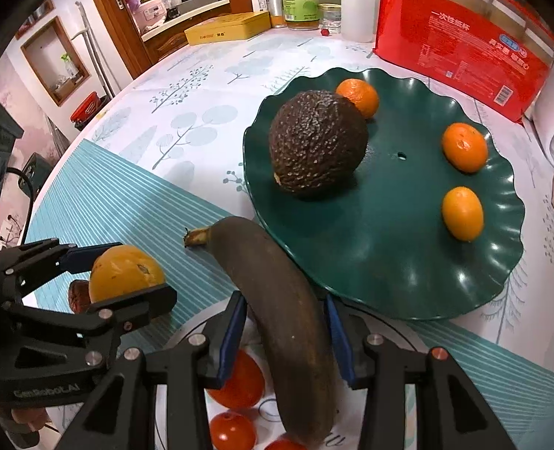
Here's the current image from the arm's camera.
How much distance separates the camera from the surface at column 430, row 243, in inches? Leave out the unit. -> 4.9
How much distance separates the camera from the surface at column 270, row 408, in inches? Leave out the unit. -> 3.9
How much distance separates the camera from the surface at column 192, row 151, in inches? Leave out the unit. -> 7.7
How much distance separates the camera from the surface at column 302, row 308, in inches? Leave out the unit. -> 3.8
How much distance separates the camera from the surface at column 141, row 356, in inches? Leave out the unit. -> 2.4
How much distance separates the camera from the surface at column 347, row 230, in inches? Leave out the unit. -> 5.4
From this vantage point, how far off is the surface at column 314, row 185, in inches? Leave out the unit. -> 4.9
